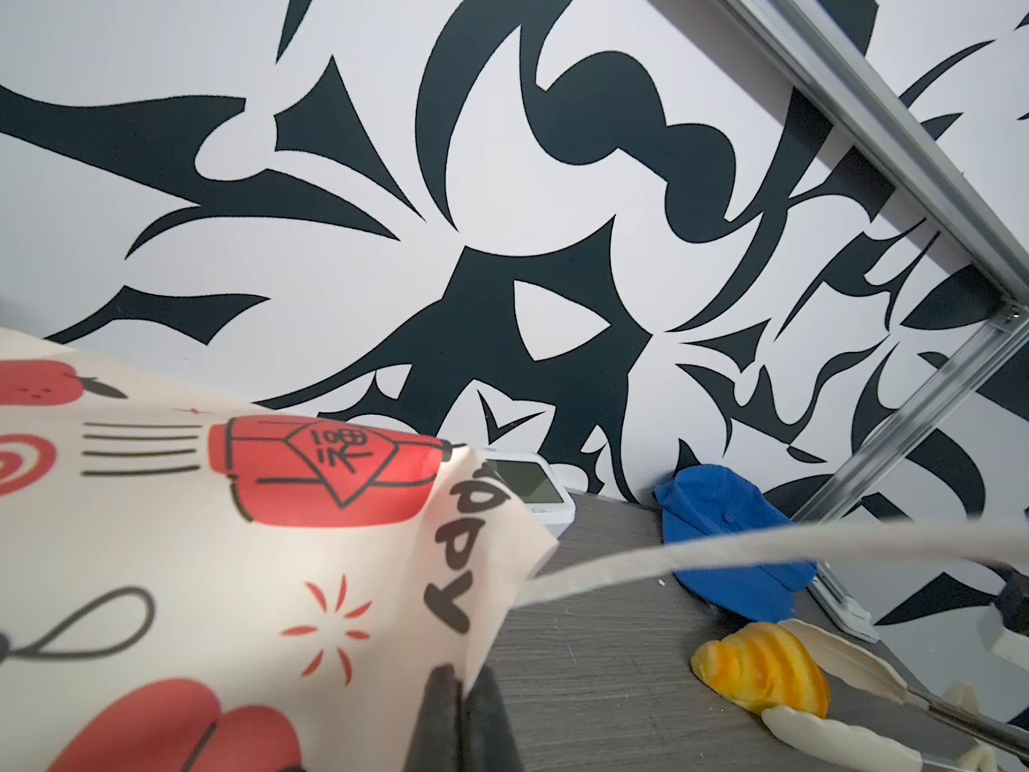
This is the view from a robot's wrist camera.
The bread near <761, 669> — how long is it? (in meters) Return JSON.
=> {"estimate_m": 0.101}
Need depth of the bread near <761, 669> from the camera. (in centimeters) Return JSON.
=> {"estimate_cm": 38.7}
